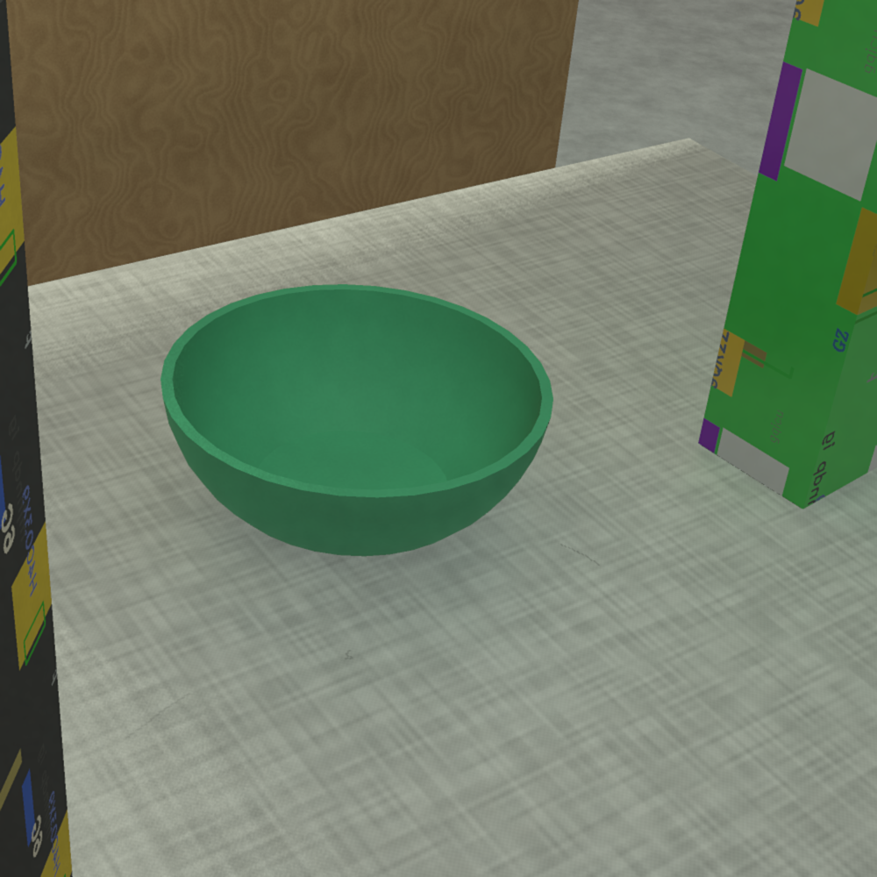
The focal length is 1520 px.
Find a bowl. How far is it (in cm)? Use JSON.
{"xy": [355, 415], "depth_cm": 43.9}
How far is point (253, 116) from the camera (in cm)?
63.0
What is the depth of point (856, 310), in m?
0.395
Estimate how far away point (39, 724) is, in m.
0.249
